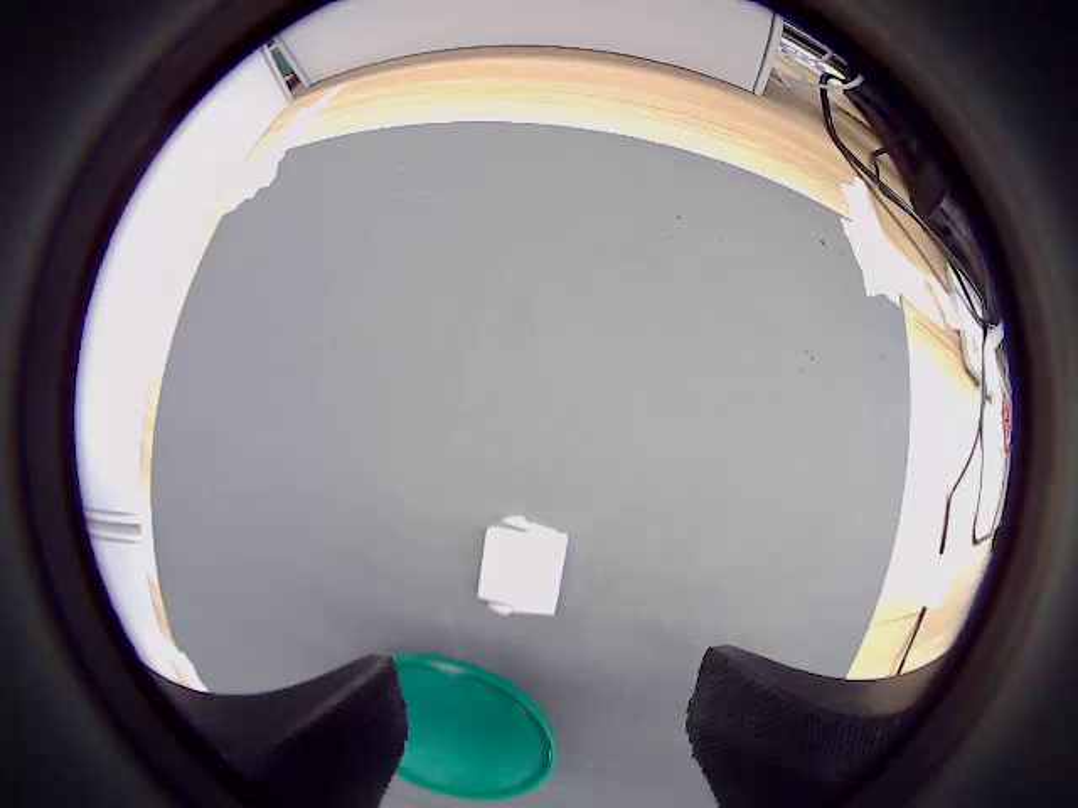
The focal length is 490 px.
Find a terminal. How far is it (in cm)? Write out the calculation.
Pixel: (521, 569)
Edge pixels: (482, 561), (561, 573)
Size in the image = √((561 − 482)² + (573 − 561)²) = 80 px
Actual size ≈ 2.5 cm
Distance = focal length × actual size / size in the image = 490 × 2.5 / 80 = 15.3 cm
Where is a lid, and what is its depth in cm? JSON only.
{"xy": [465, 729], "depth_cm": 13.4}
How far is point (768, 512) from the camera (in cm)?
14.4
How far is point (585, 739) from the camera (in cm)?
13.4
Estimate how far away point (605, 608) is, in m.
0.143
